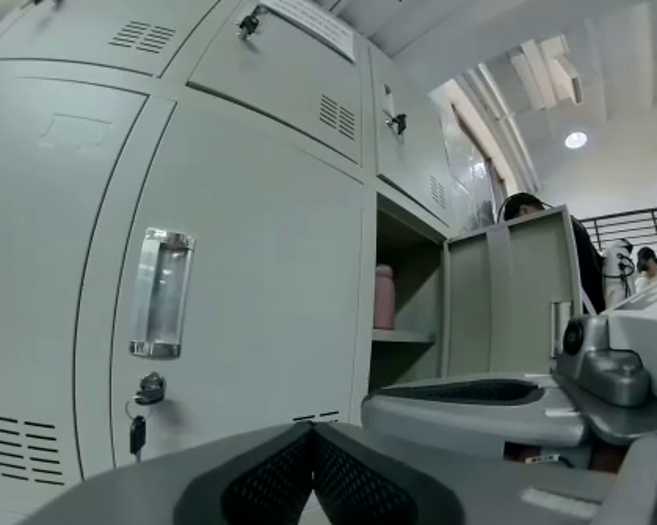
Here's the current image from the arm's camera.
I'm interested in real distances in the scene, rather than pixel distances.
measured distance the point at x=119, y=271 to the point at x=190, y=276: 2 inches
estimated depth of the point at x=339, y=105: 14 inches
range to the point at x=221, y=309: 8 inches
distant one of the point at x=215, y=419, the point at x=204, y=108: The point at x=204, y=108
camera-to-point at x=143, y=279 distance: 6 inches
